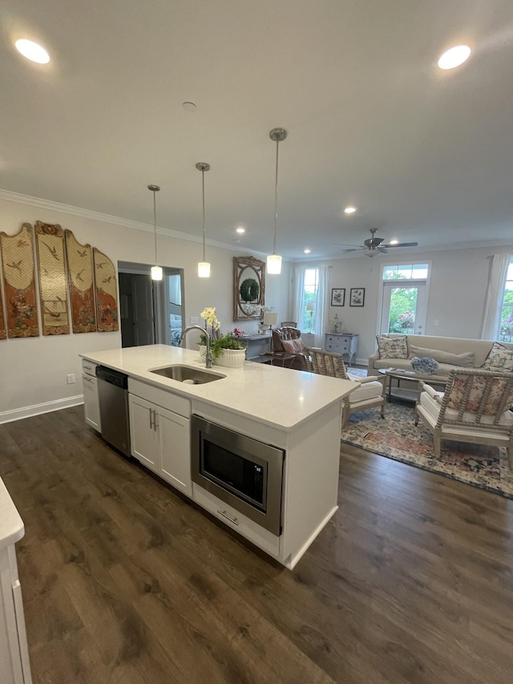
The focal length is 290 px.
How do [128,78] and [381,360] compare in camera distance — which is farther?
[381,360]

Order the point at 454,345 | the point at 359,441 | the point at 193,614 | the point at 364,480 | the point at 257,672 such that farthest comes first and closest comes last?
the point at 454,345
the point at 359,441
the point at 364,480
the point at 193,614
the point at 257,672

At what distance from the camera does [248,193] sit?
331 cm

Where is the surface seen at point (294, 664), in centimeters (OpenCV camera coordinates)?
(16, 139, 123)

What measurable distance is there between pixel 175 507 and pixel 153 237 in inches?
162

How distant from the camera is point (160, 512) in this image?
210 centimetres

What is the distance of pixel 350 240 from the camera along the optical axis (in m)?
5.59

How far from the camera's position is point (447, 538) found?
1898 millimetres

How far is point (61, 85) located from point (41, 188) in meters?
1.97

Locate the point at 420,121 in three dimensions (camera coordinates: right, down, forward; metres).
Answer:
(1.11, -1.50, 1.94)

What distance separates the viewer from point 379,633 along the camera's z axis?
1353mm

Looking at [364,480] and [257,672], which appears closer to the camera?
[257,672]

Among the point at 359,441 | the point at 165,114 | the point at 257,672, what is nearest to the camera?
the point at 257,672

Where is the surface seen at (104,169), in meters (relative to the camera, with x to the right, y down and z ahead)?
(-1.44, -1.64, 2.71)

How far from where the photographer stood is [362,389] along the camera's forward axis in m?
3.52

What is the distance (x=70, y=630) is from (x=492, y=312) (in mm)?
7029

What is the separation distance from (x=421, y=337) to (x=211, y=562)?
5.37 meters

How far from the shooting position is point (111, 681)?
45.8 inches

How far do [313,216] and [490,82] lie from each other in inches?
102

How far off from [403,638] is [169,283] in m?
6.16

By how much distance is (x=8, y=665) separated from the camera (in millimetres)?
798

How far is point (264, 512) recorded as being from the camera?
1.64 meters

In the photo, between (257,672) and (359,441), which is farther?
(359,441)
